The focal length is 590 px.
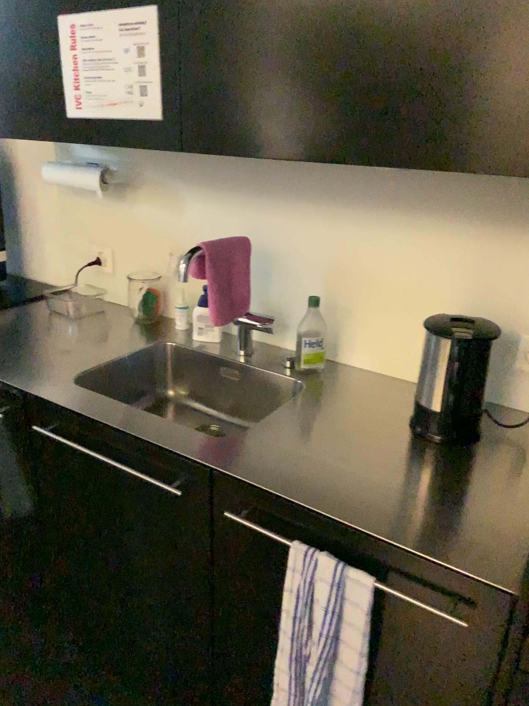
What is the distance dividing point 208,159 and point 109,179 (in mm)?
406

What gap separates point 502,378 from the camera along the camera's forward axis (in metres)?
1.37

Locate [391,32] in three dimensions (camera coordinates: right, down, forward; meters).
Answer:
(0.20, -0.52, 0.94)

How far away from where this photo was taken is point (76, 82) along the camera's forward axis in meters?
1.34

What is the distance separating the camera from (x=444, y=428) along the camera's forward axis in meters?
1.18

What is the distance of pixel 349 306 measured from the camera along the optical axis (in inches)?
60.4

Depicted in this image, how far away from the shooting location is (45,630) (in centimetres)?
173

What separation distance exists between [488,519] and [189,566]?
620 millimetres

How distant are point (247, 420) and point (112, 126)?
0.79 metres

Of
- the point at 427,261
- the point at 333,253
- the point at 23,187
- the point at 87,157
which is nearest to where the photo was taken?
the point at 427,261

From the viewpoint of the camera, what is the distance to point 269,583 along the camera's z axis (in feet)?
3.73

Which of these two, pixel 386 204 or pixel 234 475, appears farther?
pixel 386 204

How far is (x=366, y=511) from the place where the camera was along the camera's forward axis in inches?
39.1

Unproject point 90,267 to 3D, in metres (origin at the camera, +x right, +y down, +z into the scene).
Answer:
(-0.61, -0.30, 2.04)

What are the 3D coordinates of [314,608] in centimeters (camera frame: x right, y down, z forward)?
(9, 44, 102)

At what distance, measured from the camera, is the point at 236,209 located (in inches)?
64.5

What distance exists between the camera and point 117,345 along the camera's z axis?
1658 mm

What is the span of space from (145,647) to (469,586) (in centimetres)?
91

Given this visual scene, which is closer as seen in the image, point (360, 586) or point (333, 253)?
point (360, 586)

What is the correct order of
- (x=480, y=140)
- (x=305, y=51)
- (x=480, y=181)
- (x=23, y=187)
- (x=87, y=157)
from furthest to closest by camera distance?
(x=23, y=187), (x=87, y=157), (x=480, y=181), (x=305, y=51), (x=480, y=140)

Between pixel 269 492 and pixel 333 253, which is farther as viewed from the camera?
pixel 333 253

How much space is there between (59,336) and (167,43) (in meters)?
0.87

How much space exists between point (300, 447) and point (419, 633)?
0.39m
